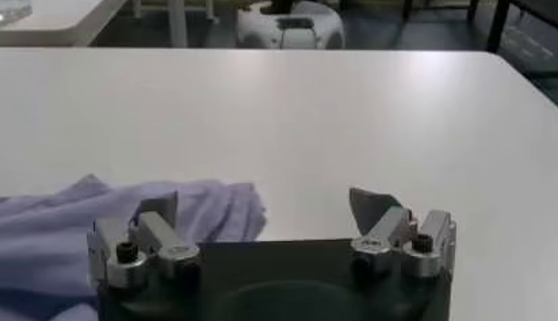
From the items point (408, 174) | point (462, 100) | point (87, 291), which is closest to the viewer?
point (87, 291)

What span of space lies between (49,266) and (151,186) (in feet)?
0.306

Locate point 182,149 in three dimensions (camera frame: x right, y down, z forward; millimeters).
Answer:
(-86, -10, 399)

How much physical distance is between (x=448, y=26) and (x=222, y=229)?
311.0 centimetres

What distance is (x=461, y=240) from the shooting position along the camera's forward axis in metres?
0.315

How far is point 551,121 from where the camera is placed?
450 millimetres

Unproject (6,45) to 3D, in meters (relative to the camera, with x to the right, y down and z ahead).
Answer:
(-0.401, -0.169, 0.643)

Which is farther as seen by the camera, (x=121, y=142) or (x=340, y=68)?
(x=340, y=68)

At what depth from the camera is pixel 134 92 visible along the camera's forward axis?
1.583 feet

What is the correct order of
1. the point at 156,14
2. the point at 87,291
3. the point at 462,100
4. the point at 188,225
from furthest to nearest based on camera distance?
the point at 156,14 > the point at 462,100 > the point at 188,225 > the point at 87,291

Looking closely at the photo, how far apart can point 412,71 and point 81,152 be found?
381 millimetres

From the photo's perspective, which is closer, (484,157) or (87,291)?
(87,291)

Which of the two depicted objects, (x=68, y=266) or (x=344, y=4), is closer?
(x=68, y=266)

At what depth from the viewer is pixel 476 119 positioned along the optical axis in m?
0.450

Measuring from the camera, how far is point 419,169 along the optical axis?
0.380 metres

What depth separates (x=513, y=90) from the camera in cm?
50.6

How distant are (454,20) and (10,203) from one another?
3272mm

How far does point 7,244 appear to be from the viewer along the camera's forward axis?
30.4 cm

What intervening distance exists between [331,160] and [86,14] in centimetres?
52.9

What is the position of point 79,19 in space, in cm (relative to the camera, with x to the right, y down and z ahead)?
(-30.9, -21.8, 67.7)

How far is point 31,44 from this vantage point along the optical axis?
2.113 feet

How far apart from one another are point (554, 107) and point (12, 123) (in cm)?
55.5

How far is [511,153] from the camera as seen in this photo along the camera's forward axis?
15.88 inches
